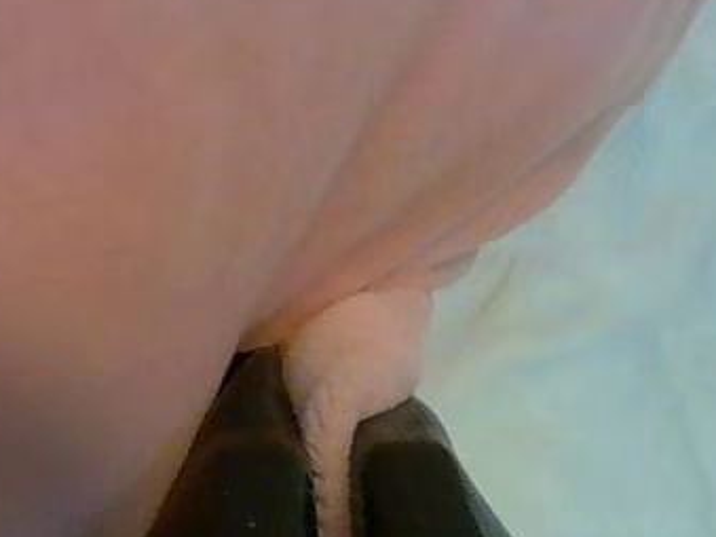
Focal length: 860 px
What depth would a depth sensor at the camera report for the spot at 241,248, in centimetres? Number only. 8
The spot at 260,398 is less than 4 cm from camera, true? No
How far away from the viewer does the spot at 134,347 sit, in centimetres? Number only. 7
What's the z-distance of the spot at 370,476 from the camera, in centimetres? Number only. 7
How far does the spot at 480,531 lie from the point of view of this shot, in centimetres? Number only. 7
